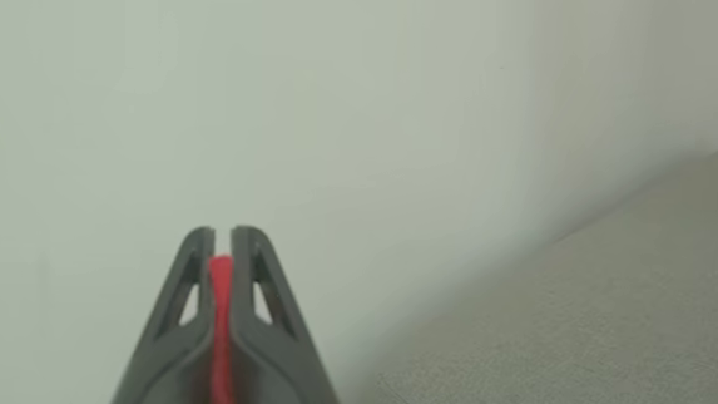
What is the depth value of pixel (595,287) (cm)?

74.8 centimetres

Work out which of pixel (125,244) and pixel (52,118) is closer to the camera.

pixel (52,118)

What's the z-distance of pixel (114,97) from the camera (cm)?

51.9 centimetres

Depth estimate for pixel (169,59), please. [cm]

55.5 centimetres

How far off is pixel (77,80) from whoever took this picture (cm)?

49.2 centimetres

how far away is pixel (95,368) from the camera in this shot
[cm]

55.5 centimetres

